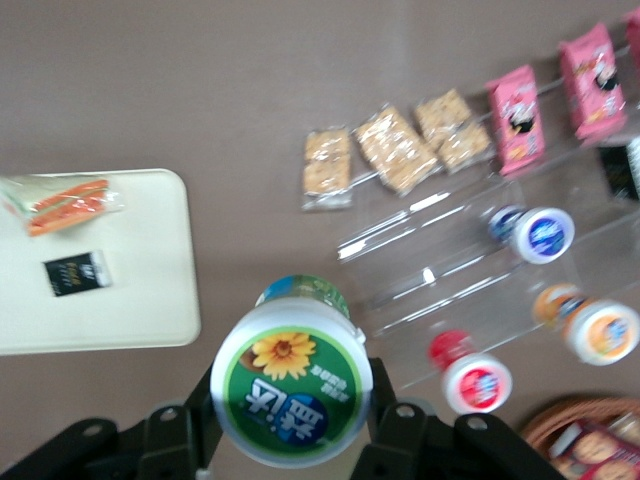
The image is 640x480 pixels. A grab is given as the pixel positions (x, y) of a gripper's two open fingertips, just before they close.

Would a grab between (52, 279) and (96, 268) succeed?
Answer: No

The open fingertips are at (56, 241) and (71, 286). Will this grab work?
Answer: No

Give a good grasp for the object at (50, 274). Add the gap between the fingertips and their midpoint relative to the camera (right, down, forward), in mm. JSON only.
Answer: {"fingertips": [[73, 247], [88, 296]], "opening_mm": 75, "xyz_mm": [-360, 47, 567]}

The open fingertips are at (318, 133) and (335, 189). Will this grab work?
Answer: No

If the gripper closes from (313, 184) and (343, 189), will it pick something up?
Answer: No

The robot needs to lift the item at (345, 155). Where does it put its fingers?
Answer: [[298, 167], [356, 165]]

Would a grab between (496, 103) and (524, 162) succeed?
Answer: No

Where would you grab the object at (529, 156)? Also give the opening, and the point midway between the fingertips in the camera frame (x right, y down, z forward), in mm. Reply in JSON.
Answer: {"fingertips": [[480, 145], [542, 121]], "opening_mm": 88, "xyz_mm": [250, -144, 513]}

